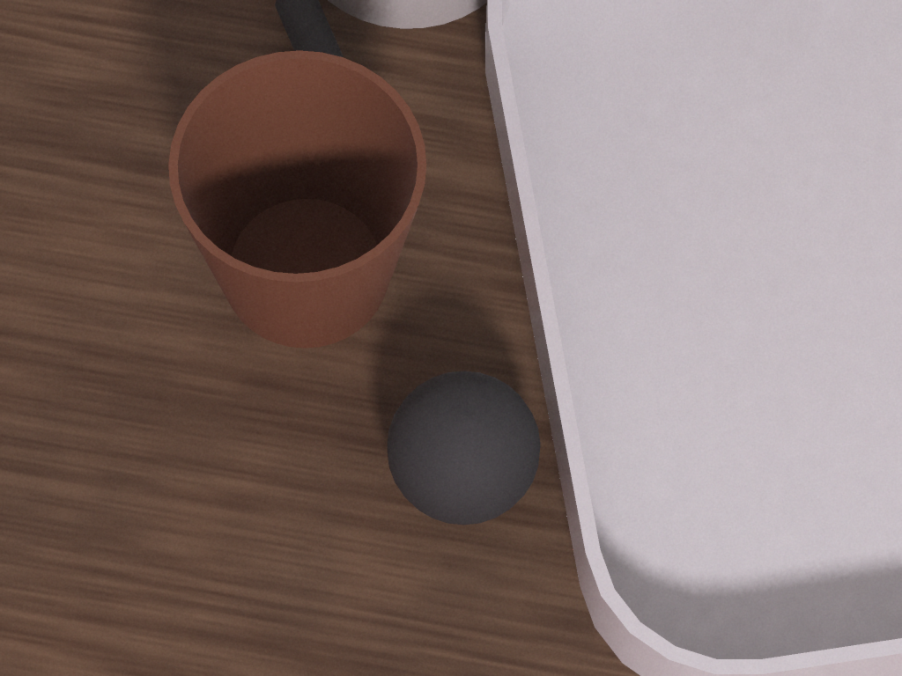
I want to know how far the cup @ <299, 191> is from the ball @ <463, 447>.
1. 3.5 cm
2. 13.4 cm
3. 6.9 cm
2. 13.4 cm
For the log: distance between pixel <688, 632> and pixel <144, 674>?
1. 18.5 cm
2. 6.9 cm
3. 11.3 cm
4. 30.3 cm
1. 18.5 cm
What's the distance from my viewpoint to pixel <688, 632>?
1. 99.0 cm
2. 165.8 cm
1. 99.0 cm
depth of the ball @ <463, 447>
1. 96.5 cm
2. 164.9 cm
1. 96.5 cm
